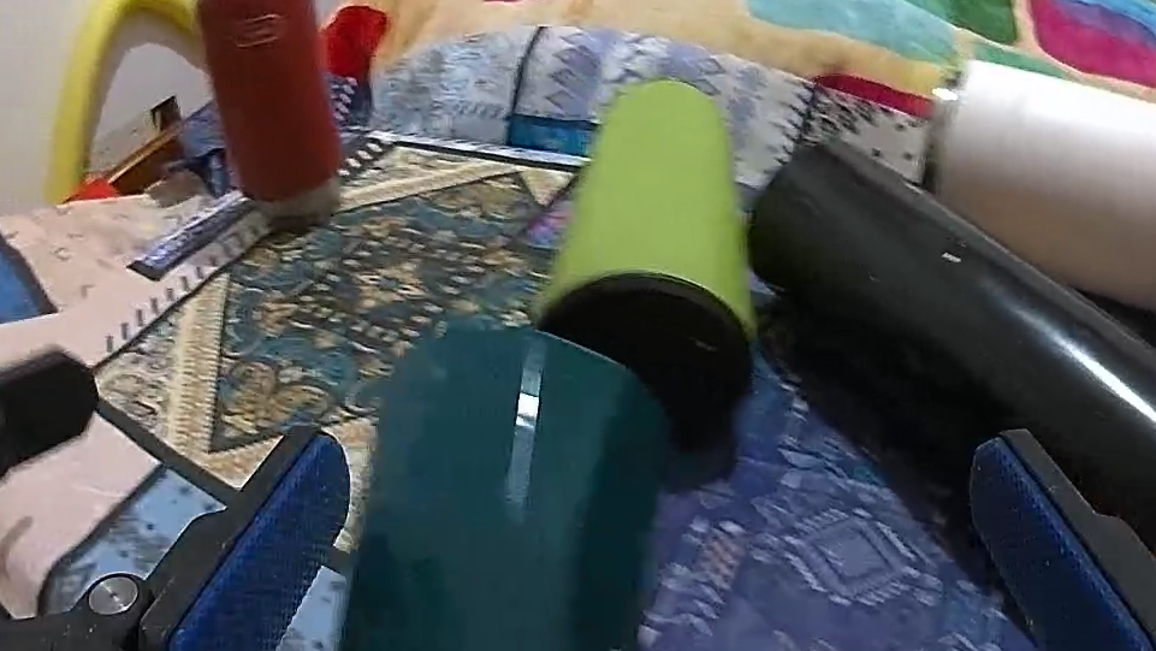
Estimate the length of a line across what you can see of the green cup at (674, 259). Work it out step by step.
True span ≈ 5.8 cm
Edges: (566, 226), (749, 283)
Span in the image = sqrt((749 - 566)^2 + (283 - 226)^2) = 192 px
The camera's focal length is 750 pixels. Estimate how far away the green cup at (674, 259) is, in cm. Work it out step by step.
Distance = focal length * true span / span in the image = 750 * 5.8 / 192 = 22.7 cm
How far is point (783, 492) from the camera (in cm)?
20.6
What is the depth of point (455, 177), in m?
0.383
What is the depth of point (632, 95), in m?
0.322
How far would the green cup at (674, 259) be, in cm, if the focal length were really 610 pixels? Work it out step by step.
Distance = focal length * true span / span in the image = 610 * 5.8 / 192 = 18.4 cm
